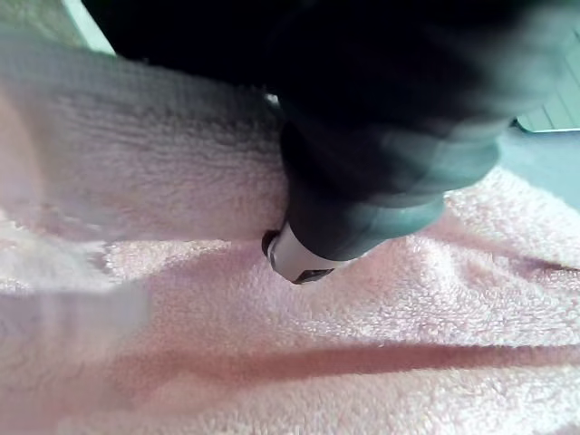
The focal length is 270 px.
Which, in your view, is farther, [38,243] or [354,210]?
[38,243]

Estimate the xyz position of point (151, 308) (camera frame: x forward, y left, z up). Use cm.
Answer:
(14.7, 7.8, -4.5)

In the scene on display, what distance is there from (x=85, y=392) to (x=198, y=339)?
2.26 inches

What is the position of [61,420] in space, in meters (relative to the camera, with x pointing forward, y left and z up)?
(0.119, 0.105, -0.088)

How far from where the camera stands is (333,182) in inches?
3.26

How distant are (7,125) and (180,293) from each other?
117 millimetres

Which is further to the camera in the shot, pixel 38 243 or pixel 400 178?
pixel 38 243

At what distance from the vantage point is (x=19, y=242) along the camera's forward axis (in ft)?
0.48

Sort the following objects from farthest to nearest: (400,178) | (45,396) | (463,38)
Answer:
(45,396) > (400,178) > (463,38)

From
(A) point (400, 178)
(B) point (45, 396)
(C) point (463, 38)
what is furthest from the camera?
(B) point (45, 396)

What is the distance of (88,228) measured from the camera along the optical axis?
0.15 meters

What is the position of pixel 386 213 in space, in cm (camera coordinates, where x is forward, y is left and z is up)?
(8.5, -2.8, 0.4)

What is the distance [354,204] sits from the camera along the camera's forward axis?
0.276 ft

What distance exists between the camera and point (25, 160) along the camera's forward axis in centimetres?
13.8

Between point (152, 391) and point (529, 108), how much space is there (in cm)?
18.0

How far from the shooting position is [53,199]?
0.474ft

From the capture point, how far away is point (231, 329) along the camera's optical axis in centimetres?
13.5

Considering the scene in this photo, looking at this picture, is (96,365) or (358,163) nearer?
(358,163)

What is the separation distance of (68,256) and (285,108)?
0.15 metres

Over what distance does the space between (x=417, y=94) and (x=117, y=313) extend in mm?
170

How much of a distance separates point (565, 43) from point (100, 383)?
0.20 metres

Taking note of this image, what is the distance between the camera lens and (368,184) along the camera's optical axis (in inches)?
3.09

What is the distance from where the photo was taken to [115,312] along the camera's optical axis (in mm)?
148
